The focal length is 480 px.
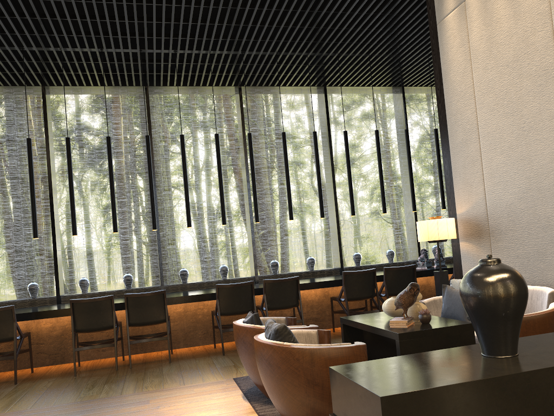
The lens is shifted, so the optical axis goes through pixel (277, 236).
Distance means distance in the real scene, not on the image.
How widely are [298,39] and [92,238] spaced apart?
417 cm

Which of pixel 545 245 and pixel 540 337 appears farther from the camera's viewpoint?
pixel 545 245

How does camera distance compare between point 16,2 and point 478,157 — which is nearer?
point 478,157

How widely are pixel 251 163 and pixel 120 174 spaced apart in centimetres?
1464

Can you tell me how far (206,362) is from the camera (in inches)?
208

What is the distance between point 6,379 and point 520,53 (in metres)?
6.04

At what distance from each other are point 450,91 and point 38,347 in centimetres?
558

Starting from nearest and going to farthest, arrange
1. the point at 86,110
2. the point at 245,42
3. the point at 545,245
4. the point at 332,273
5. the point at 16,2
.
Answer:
the point at 545,245 → the point at 16,2 → the point at 245,42 → the point at 332,273 → the point at 86,110

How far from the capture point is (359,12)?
5.90 meters

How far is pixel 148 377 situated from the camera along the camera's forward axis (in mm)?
4817

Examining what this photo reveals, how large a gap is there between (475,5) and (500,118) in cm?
113

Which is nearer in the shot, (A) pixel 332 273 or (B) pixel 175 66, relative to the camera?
(B) pixel 175 66

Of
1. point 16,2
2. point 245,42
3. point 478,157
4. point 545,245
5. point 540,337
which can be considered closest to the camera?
point 540,337

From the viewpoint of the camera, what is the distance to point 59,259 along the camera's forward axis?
7222 mm

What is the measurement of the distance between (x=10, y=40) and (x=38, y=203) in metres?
2.25

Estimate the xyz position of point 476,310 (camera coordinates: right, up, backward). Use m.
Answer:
(0.96, -0.36, -2.30)

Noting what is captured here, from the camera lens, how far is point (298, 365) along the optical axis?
2.69 m

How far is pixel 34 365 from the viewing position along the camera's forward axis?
585 cm

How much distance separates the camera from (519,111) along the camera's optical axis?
13.3 ft

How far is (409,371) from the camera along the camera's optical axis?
86.5 inches

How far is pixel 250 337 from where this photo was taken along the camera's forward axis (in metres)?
3.58

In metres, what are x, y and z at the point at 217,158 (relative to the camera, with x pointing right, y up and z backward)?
(-0.81, 1.06, -6.57)

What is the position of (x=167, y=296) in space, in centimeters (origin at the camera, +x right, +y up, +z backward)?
(-143, -78, -628)
